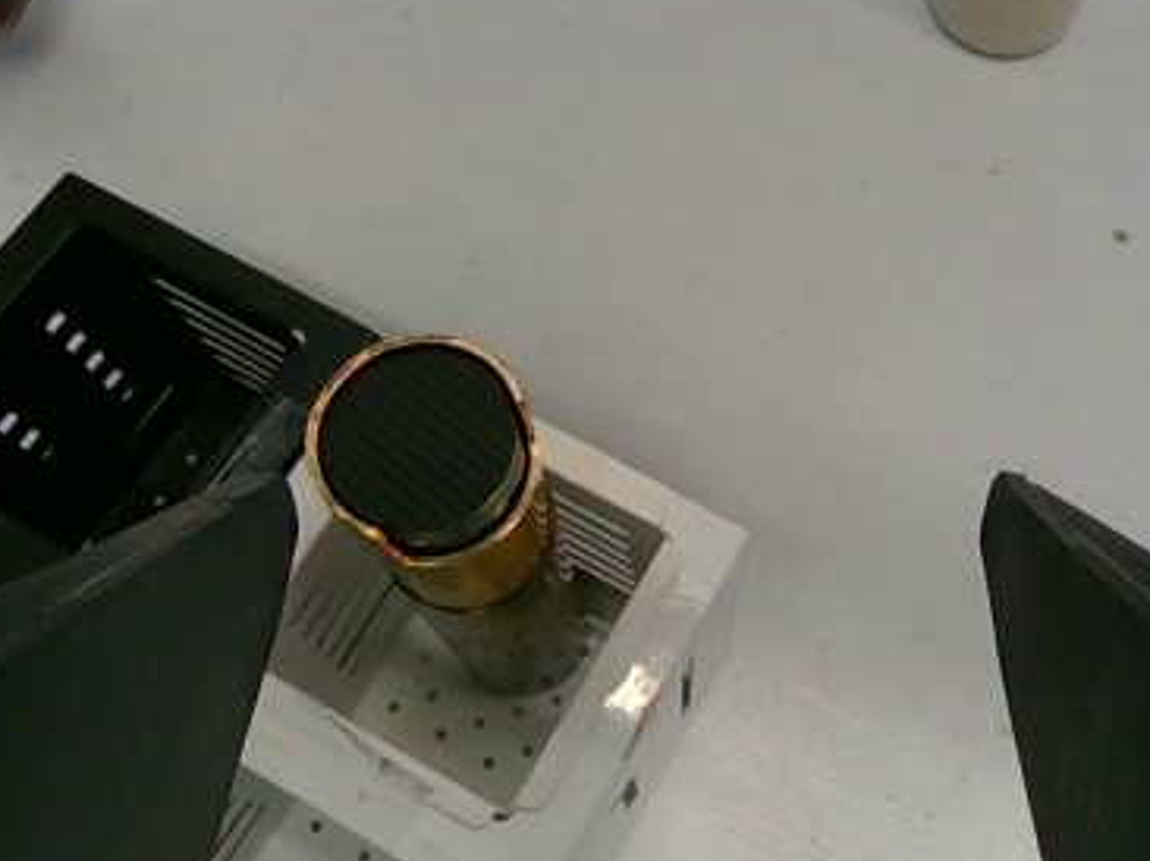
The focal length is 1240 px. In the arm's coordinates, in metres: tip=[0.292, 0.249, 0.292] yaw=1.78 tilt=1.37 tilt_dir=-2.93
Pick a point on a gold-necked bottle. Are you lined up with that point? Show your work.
Gold-necked bottle: at (428, 485)
Where the gripper would land, going straight down: (684, 824)
Gap right in the image: about -0.045 m
Gap up in the image: about 0.035 m
Image right, in the arm's axes = (cos(yaw), sin(yaw)) = (cos(1.78), sin(1.78)) = (-0.208, 0.978)
Image up, in the arm's axes = (-sin(yaw), cos(yaw)) = (-0.978, -0.208)
Move = gap right * image right + gap up * image up = -0.045 * (-0.208, 0.978) + 0.035 * (-0.978, -0.208) = (-0.025, -0.051) m
Goal = tip + move = (0.292, 0.249) + (-0.025, -0.051) = (0.267, 0.198) m
Length of the move = sqrt((-0.025)^2 + (-0.051)^2) = 0.057 m
Lined up (within 0.02 m)? 0.057 >= 0.02, so no
